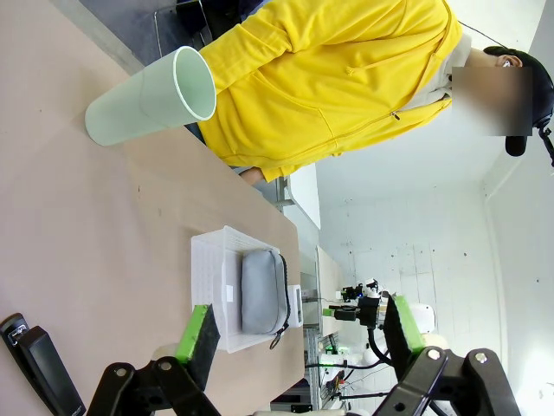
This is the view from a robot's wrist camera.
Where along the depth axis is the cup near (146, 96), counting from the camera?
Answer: 1.0 ft.
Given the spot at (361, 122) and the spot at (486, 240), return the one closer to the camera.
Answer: The spot at (361, 122).
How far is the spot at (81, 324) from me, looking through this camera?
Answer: 1.0 ft.
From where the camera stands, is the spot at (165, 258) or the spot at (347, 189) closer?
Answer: The spot at (165, 258).
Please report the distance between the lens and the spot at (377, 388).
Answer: 8.9 ft.
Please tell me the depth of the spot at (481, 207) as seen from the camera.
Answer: 9.5 ft.
